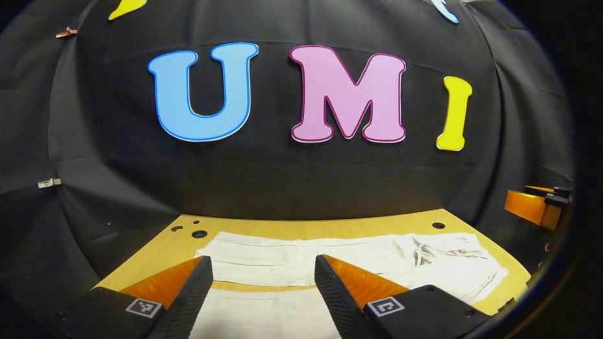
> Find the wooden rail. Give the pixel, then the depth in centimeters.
I don't see the wooden rail anywhere in the frame.
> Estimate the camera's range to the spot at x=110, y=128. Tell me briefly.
The range from the camera to the spot at x=110, y=128 is 48.1cm.
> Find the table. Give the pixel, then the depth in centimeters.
x=303, y=229, 65.6cm
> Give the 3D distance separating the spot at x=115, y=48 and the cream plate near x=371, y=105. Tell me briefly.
I'd need a view that shows the cream plate, and this one doesn't.
